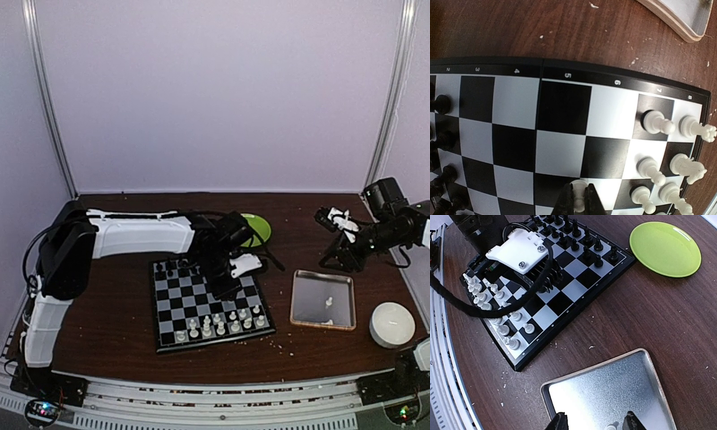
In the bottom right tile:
jaw tips to the green plate at [665, 247] forward along the gripper's pointing direction ... 282 mm
fingers to the black chessmen at [574, 230] forward along the gripper's pointing direction ... 298 mm
L/R offset from the gripper to the black chessmen at [574, 230] ... 38 mm to the left
the green plate at [665, 247] lateral side relative to the gripper ... right
EE-frame vertical error the black chessmen at [574, 230] ... 143 mm up
